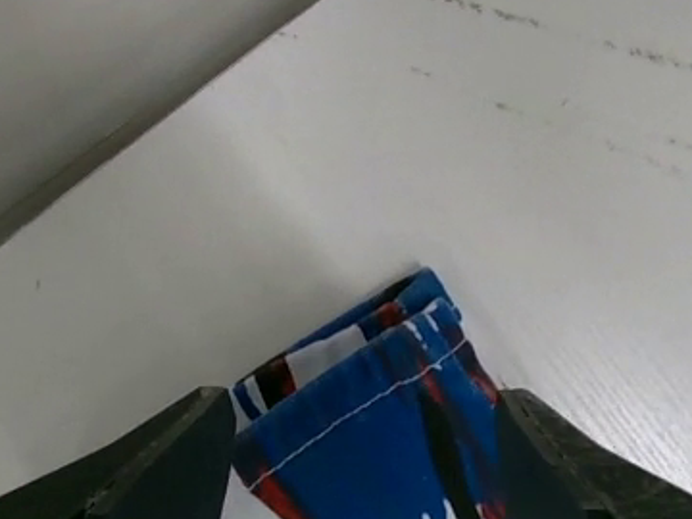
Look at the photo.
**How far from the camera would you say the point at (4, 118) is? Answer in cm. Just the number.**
22.4

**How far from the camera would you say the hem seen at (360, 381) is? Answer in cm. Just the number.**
21.5

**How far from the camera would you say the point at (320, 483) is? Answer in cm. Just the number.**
21.7

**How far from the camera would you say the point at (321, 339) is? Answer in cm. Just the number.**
22.4

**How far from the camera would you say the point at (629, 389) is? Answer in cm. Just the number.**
22.1

